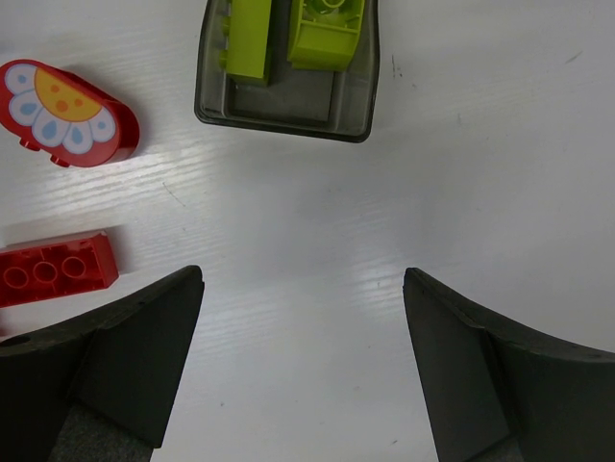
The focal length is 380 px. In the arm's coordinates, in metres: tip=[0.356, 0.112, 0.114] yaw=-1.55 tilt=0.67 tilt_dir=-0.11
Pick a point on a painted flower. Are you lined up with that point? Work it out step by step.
Painted flower: pixel (67, 113)
Going straight down, the gripper lands at: (293, 225)
Offset right in the picture ≈ -0.114 m
Offset up in the picture ≈ 0.067 m
Picture right, in the arm's axes = (cos(yaw), sin(yaw)) = (cos(-1.55), sin(-1.55)) = (0.021, -1.000)
Picture up, in the arm's axes = (-sin(yaw), cos(yaw)) = (1.000, 0.021)
Move = offset right · picture right + offset up · picture up = -0.114 · (0.021, -1.000) + 0.067 · (1.000, 0.021) = (0.065, 0.115) m
Goal = tip + move = (0.356, 0.112) + (0.065, 0.115) = (0.421, 0.227) m
Length of the move = √(0.065² + 0.115²) = 0.132 m
Lined up (within 0.02 m)? 0.132 ≥ 0.02, so no
